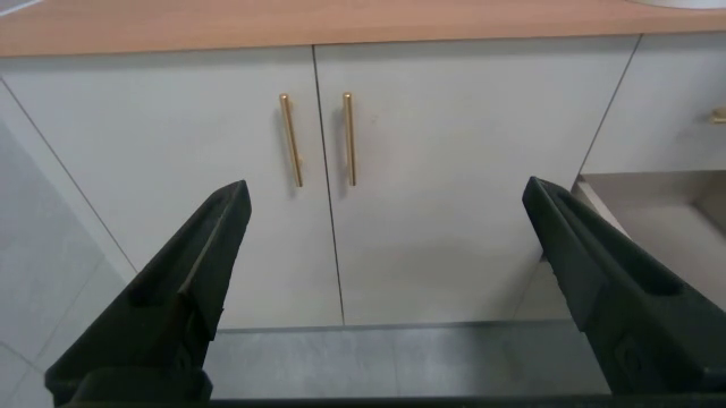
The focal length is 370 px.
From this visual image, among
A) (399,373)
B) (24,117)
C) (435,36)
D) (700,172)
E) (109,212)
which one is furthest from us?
(399,373)

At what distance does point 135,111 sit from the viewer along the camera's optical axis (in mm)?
492

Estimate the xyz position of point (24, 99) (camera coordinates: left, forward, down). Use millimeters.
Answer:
(438, 477, -141)

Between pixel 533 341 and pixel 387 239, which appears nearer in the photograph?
pixel 387 239

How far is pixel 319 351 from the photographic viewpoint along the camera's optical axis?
0.958 meters

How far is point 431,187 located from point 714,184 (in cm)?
60.8

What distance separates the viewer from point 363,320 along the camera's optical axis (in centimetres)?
87.9

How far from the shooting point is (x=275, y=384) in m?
0.893

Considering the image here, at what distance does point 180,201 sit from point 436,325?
720mm

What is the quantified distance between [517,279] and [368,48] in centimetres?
58.7

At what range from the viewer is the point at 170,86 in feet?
1.543

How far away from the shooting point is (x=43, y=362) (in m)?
0.561

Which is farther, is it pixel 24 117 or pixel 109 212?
pixel 109 212

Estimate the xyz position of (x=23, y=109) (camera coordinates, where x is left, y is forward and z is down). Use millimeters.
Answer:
(448, 486, -131)

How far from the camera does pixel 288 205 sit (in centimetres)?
62.1

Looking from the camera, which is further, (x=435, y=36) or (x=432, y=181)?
(x=432, y=181)

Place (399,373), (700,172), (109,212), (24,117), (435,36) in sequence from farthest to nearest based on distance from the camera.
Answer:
(399,373)
(700,172)
(109,212)
(24,117)
(435,36)

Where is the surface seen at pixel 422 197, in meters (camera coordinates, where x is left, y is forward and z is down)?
(-0.102, 0.622, -0.017)

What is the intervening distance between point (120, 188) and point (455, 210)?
54.8cm

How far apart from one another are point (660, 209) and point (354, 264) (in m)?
0.678

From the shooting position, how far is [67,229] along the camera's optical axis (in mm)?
604

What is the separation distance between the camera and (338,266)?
0.738 metres

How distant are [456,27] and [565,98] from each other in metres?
0.196
